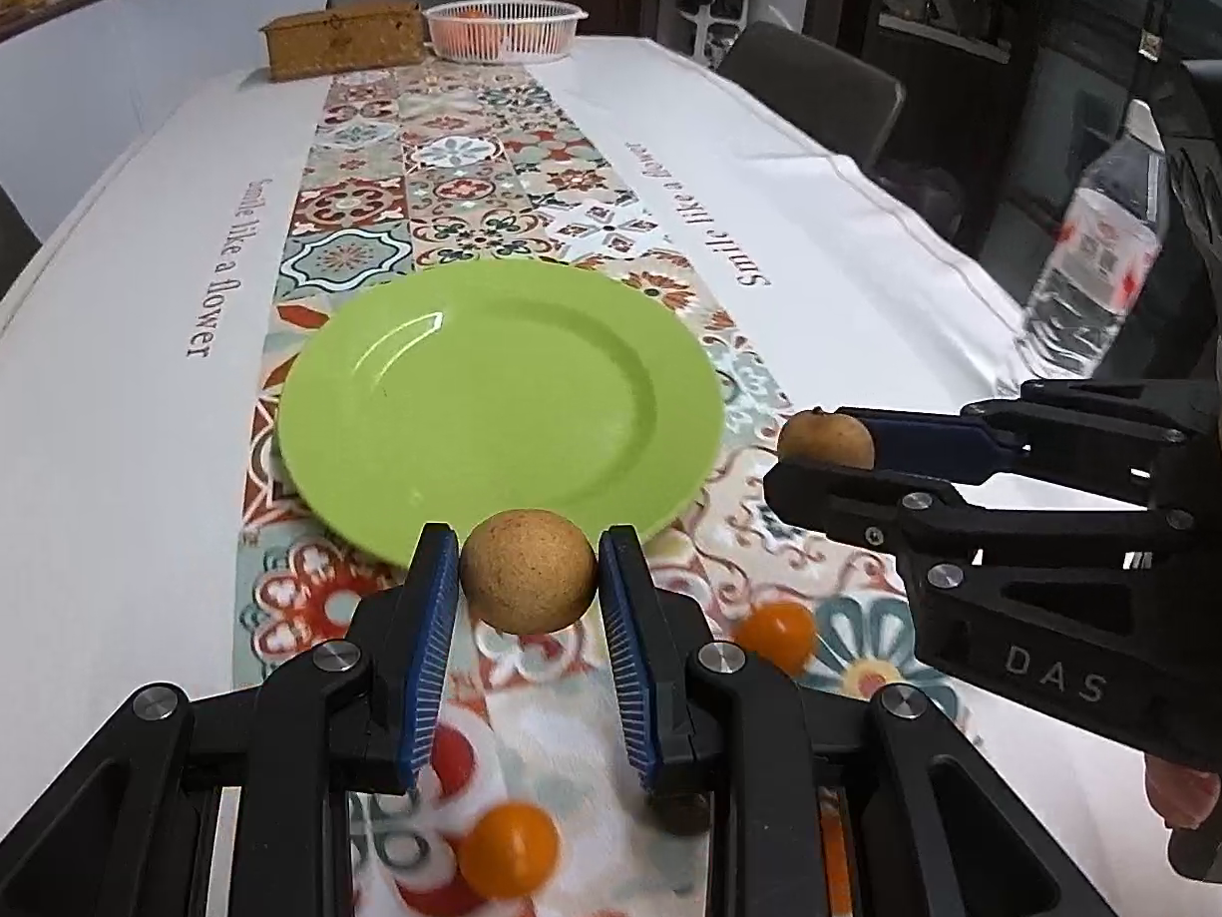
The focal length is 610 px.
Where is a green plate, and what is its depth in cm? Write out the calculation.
Location: (460, 395)
Edges: (277, 430), (717, 382)
Size in pixels = √((717 − 277)² + (430 − 382)²) = 443 px
Physical size ≈ 21.6 cm
Distance = focal length × physical size ÷ size in pixels = 610 × 21.6 ÷ 443 = 29.7 cm
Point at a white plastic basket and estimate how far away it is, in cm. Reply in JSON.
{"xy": [493, 30], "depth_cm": 82.8}
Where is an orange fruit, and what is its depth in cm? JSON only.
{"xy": [510, 850], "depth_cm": 14.3}
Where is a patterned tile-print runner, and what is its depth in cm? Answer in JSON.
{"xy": [432, 161], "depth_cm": 55.6}
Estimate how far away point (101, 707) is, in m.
0.18
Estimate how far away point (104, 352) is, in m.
0.35
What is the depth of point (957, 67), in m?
1.67
